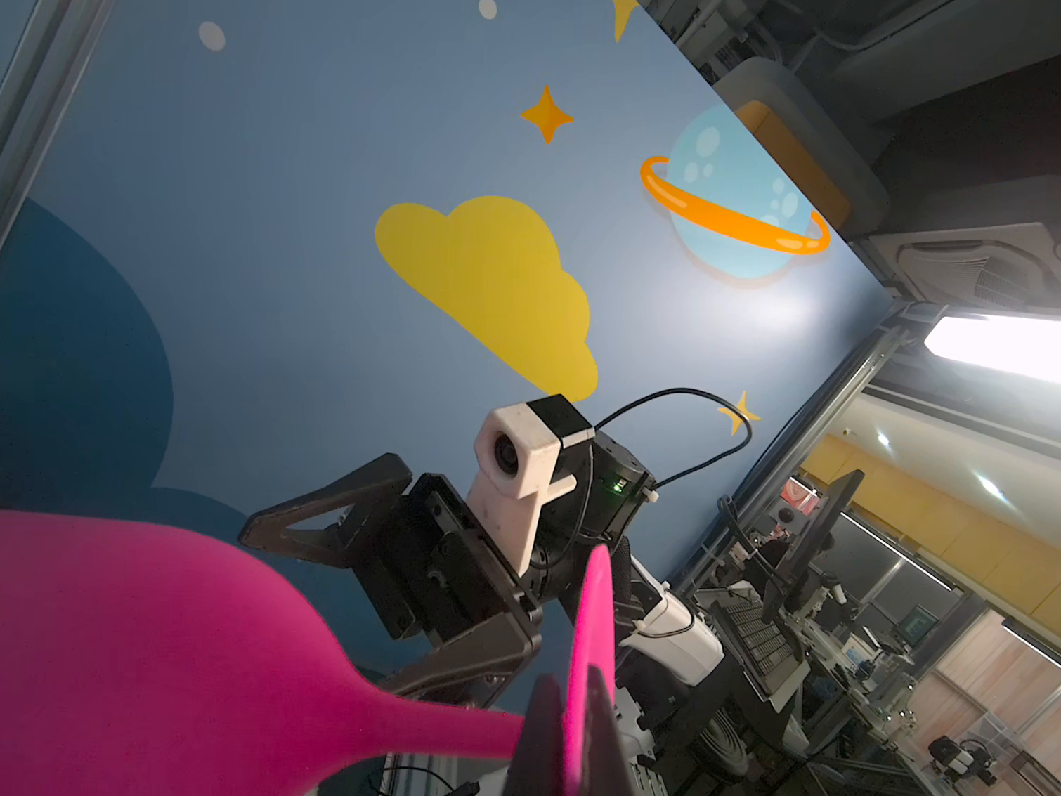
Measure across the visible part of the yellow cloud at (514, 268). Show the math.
True size: about 16.8 cm
Opposite edges: (466, 329), (548, 227)
Apparent size = sqrt((548 - 466)^2 + (329 - 227)^2) = 131 px
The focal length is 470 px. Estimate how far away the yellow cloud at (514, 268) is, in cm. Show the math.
Depth = focal length * true size / apparent size = 470 * 16.8 / 131 = 60.3 cm
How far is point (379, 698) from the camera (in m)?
0.107
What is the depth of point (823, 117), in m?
2.195
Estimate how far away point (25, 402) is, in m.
0.591
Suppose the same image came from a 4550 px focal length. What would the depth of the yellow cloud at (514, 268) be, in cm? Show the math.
Depth = focal length * true size / apparent size = 4550 * 16.8 / 131 = 583.5 cm
